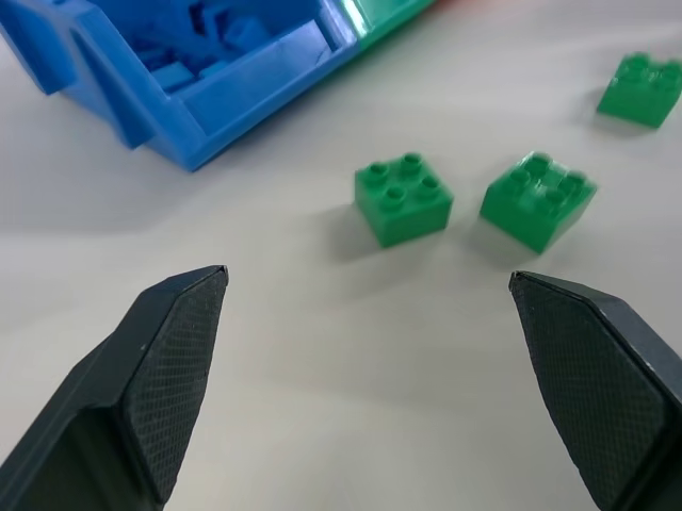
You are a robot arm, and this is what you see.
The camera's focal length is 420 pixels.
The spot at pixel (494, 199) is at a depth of 173 millimetres.
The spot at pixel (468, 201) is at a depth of 189 millimetres.
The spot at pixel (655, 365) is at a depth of 62 millimetres.
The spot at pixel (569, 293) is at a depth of 81 millimetres.
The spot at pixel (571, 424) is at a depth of 77 millimetres.
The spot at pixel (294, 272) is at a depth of 172 millimetres.
